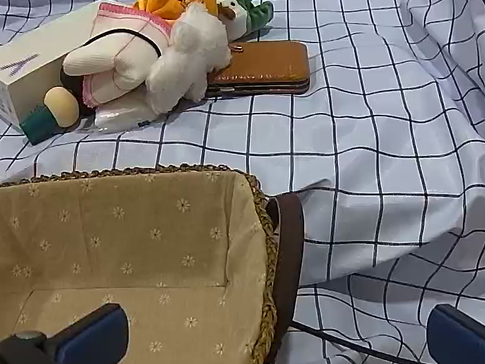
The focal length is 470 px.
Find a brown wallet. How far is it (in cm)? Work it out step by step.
Position in the image: (263, 70)
Opposite edges: (220, 70), (309, 66)
Apparent span = √((309 - 220)² + (70 - 66)²) = 89 px
True span ≈ 8.3 cm
Depth = focal length × true span / apparent span = 470 × 8.3 / 89 = 43.8 cm
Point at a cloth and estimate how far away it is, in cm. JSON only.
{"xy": [394, 95], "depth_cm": 40.9}
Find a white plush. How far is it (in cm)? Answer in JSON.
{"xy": [182, 64], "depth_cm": 35.6}
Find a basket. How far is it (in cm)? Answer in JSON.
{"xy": [82, 258], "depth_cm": 34.6}
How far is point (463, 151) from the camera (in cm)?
35.0
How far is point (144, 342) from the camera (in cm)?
31.4
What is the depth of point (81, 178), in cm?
32.8
